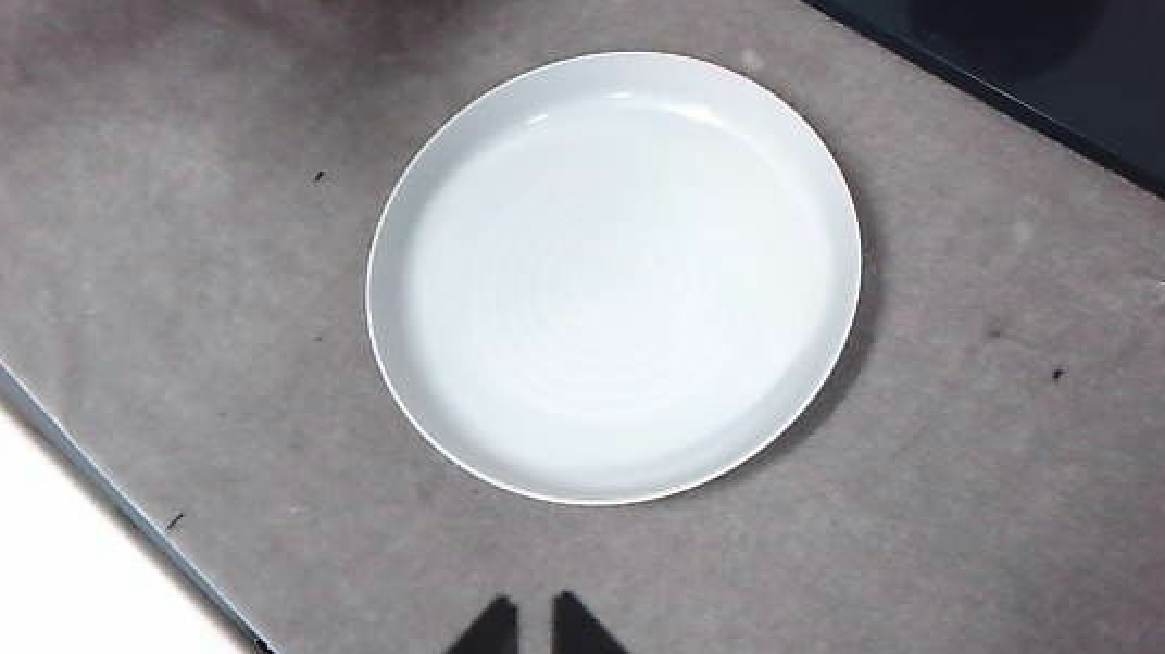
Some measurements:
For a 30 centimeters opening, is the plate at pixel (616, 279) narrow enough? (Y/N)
Y
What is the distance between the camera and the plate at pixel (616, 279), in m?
0.380
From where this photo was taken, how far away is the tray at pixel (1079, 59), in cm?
36.7
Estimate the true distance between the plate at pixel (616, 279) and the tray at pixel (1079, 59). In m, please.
0.190
